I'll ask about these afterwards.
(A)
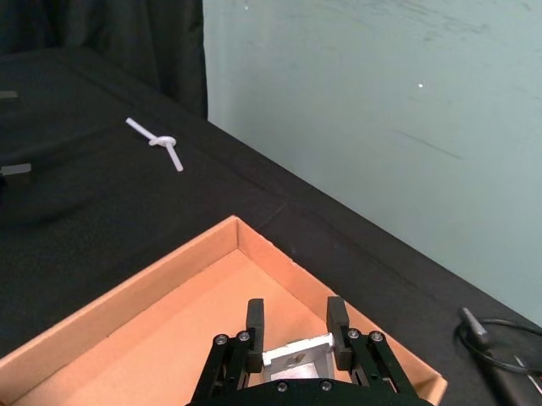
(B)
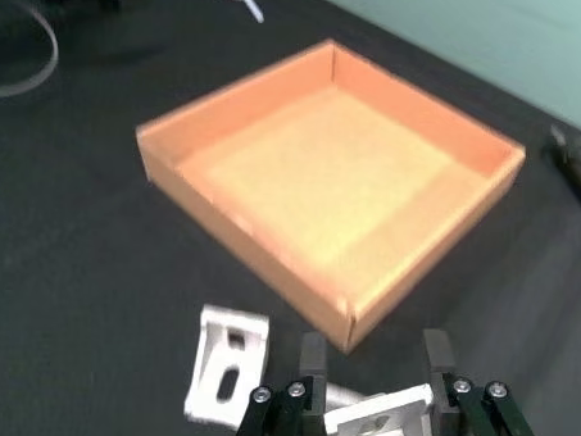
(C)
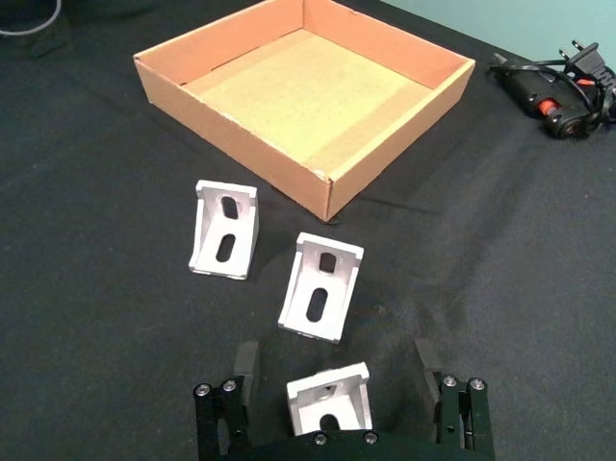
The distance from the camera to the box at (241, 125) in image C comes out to 10.0in.
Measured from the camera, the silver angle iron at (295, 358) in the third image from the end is 5.8in away.
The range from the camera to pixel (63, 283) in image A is 11.0in.
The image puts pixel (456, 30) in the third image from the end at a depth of 18.6in.
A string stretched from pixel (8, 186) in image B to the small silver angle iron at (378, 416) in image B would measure 12.9in.
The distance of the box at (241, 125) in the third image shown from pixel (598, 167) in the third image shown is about 11.5in.
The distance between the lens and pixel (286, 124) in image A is 30.8in.
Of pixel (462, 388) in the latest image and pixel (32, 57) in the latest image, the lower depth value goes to pixel (462, 388) in the latest image.
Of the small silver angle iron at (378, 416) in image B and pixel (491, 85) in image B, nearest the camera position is the small silver angle iron at (378, 416) in image B.
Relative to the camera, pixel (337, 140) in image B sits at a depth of 16.6in.
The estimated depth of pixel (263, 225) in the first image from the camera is 13.7in.
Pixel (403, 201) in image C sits 10.9in from the camera.
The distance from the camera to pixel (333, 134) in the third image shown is 12.3in.
